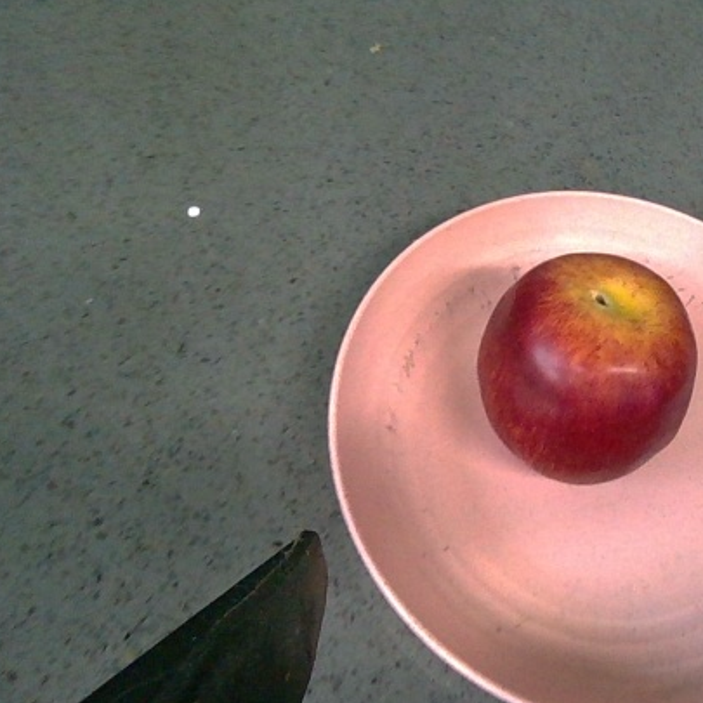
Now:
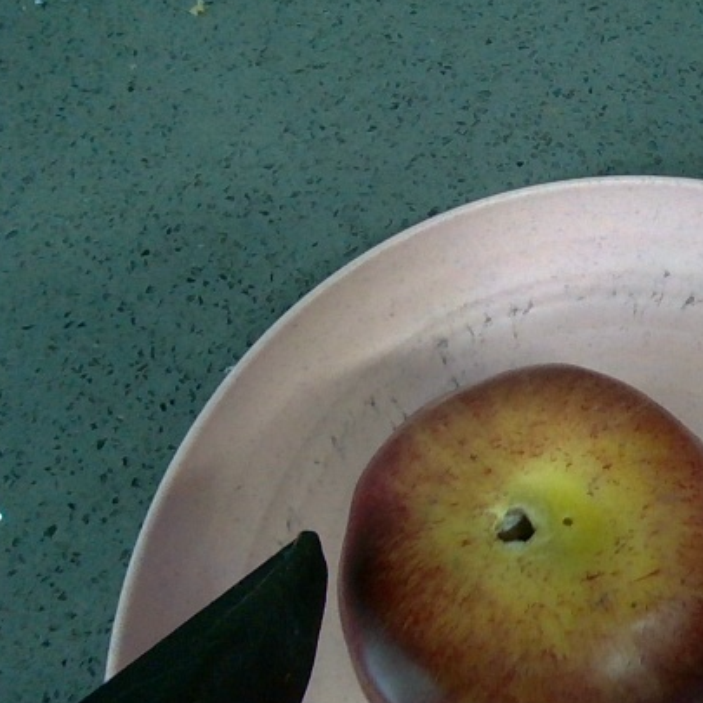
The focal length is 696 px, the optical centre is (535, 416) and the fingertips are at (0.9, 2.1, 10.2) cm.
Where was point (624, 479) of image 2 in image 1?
[648, 293]
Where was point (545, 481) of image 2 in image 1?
[613, 287]
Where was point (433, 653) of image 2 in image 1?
[566, 334]
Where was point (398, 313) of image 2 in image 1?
[497, 243]
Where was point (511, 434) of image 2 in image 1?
[600, 267]
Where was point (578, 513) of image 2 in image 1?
[628, 300]
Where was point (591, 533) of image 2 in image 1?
[634, 307]
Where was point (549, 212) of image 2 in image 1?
[592, 209]
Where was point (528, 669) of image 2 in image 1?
[606, 345]
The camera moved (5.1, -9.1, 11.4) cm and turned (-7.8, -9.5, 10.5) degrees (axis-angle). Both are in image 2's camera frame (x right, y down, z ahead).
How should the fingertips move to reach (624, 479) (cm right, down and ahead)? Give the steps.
In image 1: (648, 293)
Lens distortion: small
With the camera's turn undone = (648, 293) rotated by (7.8, 9.5, -10.5) degrees = (741, 154)
Shift in y = 154 - 479 = -325 px
Pixels from centre = 154 - 416 = -262 px
Depth = (focal length · move down - pixels from centre · move ahead) / shift = (696 · (-9.1) - (-262) · 11.4) / (-325) = (-6333.6 - (-2986.8)) / (-325) = -3346.8 / (-325) = 10.3 cm
Right of the camera = (x - centre x) · depth / focal length = (624 - 535) · 10.3 / 696 = 1.3 cm
Down from the camera = (y - centre y) · depth / focal length = (479 - 416) · 10.3 / 696 = 0.9 cm
From the fingertips = (right, down, depth) - fingertips = (1.3, 0.9, 10.3) - (0.9, 2.1, 10.2) = (0.4, -1.2, 0.1) cm
Would closing now pinch that exact spot? maybe
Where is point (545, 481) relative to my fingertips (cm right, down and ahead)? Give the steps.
In image 1: (613, 287)
Lens distortion: small
With the camera's turn undone = (613, 287) rotated by (7.8, 9.5, -10.5) degrees = (702, 156)
Shift in y = 156 - 481 = -325 px
Pixels from centre = 156 - 416 = -260 px
Depth = (focal length · move down - pixels from centre · move ahead) / shift = (696 · (-9.1) - (-260) · 11.4) / (-325) = (-6333.6 - (-2964)) / (-325) = -3369.6 / (-325) = 10.4 cm
Right of the camera = (x - centre x) · depth / focal length = (545 - 535) · 10.4 / 696 = 0.1 cm
Down from the camera = (y - centre y) · depth / focal length = (481 - 416) · 10.4 / 696 = 1.0 cm
From the fingertips = (right, down, depth) - fingertips = (0.1, 1.0, 10.4) - (0.9, 2.1, 10.2) = (-0.8, -1.1, 0.2) cm
Would closing now pinch that exact spot? maybe
